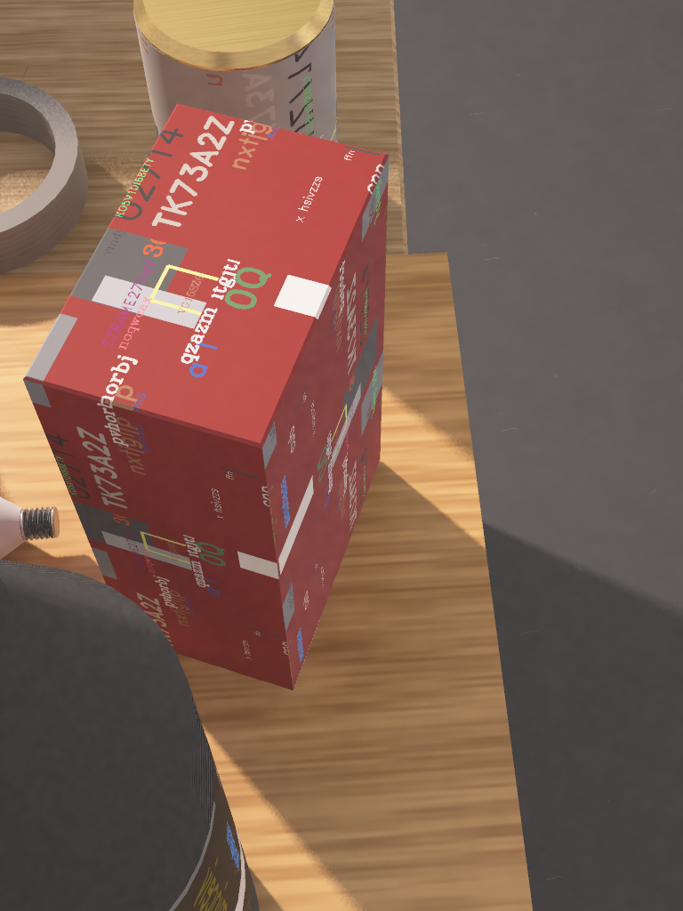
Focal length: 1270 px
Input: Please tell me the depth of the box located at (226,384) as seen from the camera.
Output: 0.308 metres
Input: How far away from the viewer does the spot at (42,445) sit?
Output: 0.494 metres
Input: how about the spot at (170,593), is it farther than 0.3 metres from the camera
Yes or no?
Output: yes
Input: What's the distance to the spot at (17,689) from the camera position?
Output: 0.198 metres
